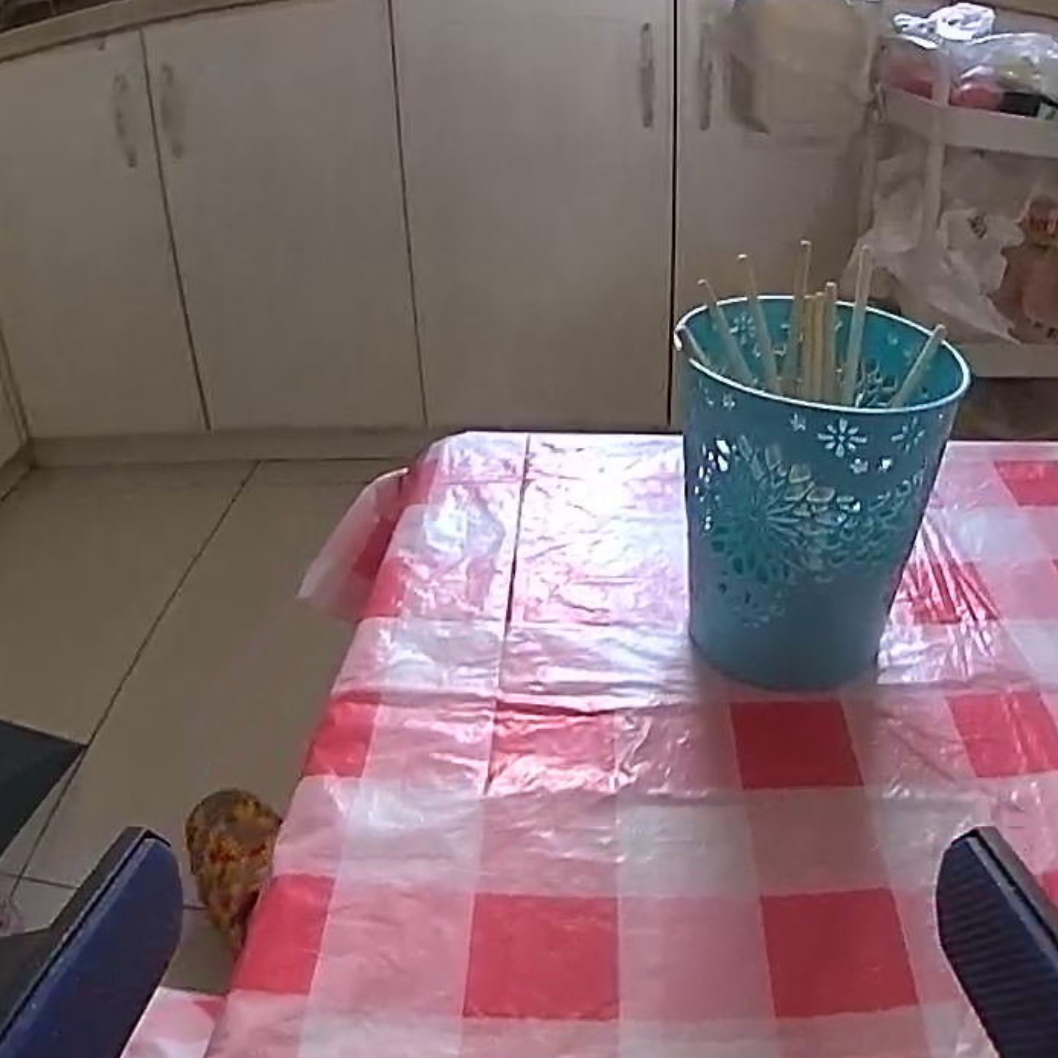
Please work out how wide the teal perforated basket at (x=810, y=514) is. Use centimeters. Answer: 11.4 cm.
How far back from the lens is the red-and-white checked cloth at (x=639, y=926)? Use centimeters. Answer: 33.9 cm.
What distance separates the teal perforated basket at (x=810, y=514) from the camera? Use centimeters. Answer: 37.9 cm.
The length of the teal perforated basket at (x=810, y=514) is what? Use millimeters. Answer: 197 mm.
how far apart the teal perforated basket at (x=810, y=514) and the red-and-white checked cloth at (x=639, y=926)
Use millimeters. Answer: 179 mm.
